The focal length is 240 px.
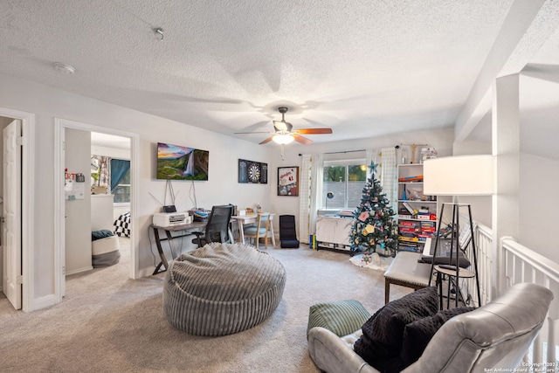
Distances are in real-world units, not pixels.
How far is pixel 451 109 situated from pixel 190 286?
148 inches

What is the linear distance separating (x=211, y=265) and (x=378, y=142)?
4032mm

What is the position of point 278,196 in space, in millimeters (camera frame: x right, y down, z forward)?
(-33, 266, 6160)

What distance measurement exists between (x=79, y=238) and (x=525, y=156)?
6.39 metres

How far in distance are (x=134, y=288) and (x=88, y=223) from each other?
149 cm

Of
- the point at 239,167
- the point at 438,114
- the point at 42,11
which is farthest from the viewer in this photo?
the point at 239,167

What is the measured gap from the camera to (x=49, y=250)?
2.66 meters

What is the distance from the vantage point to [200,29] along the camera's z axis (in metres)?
1.68

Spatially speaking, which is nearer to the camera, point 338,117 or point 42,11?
point 42,11

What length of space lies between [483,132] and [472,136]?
0.36 meters

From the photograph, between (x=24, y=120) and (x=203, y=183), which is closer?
(x=24, y=120)

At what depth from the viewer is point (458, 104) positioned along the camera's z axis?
3.01 metres

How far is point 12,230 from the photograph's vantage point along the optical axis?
2561 millimetres

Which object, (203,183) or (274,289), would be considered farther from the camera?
(203,183)

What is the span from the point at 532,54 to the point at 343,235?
12.9ft

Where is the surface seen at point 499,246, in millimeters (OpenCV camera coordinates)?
(1447, 397, 1598)

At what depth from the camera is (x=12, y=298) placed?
260cm

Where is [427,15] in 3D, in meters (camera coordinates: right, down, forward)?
(0.92, -1.06, 1.50)

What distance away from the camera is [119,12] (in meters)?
1.53

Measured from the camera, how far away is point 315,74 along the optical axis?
2.31m

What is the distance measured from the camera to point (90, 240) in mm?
3777

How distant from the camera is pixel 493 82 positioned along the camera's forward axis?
1.75m

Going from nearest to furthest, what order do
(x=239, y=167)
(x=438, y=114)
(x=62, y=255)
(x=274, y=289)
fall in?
(x=274, y=289) < (x=62, y=255) < (x=438, y=114) < (x=239, y=167)
